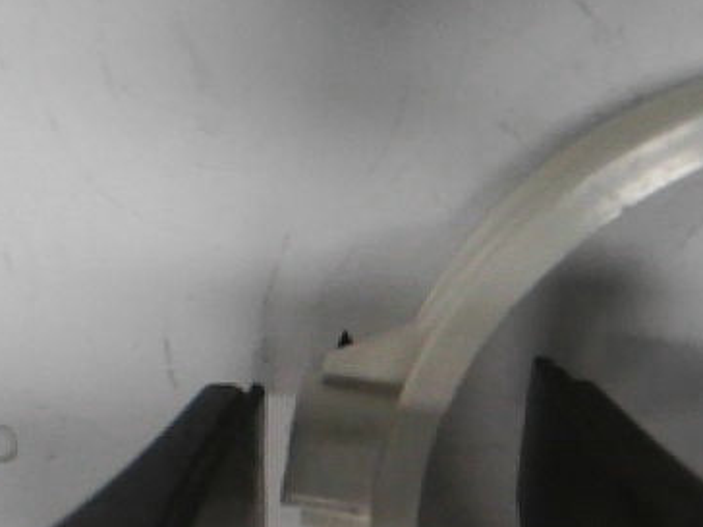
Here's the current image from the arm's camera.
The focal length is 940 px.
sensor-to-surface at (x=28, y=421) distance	14.4 centimeters
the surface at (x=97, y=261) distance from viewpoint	13.7 centimeters
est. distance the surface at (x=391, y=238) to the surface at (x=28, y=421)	6.1 centimeters
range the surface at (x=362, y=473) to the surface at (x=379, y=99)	5.0 centimeters
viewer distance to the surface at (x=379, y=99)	12.9 centimeters
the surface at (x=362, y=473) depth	12.5 centimeters
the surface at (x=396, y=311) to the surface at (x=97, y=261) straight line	4.3 centimeters
